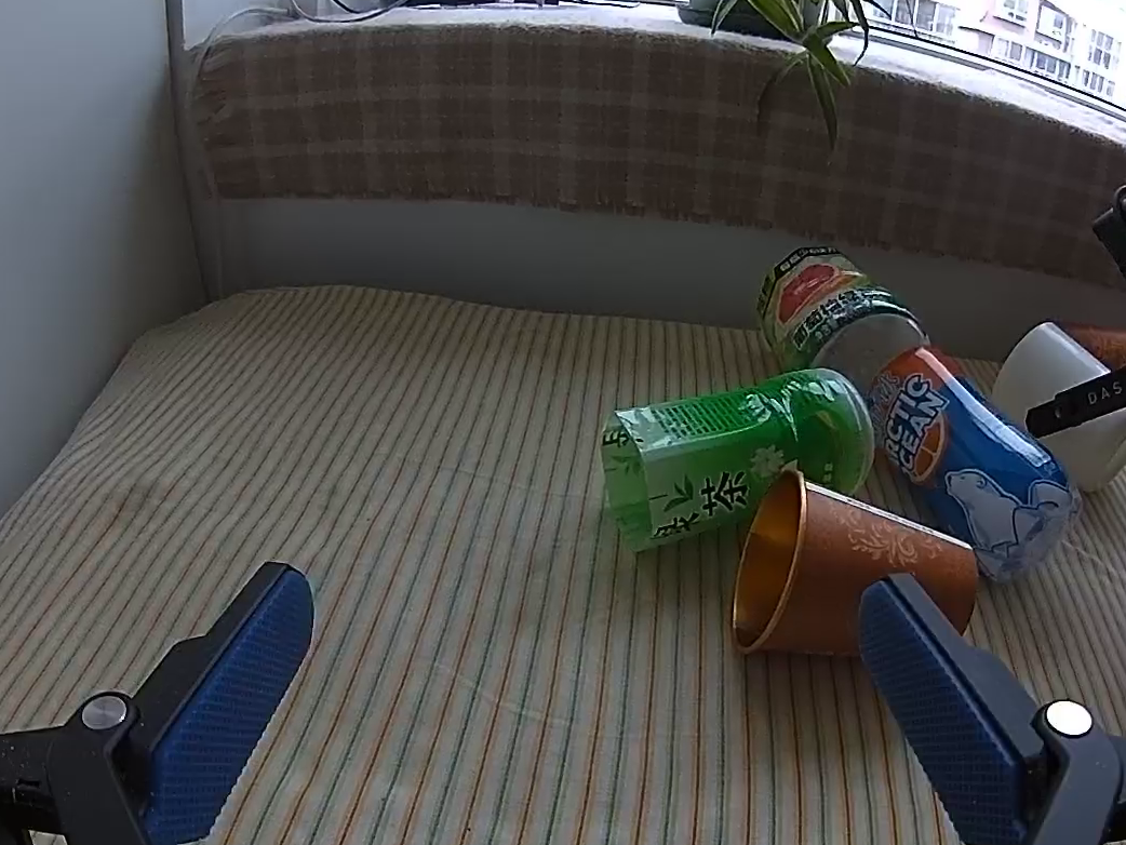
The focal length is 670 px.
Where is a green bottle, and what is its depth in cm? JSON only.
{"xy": [682, 466], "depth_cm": 26.1}
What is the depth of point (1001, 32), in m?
0.994
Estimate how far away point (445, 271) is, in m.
0.512
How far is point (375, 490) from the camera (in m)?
0.311
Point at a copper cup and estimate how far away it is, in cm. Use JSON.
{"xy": [814, 549], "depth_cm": 21.1}
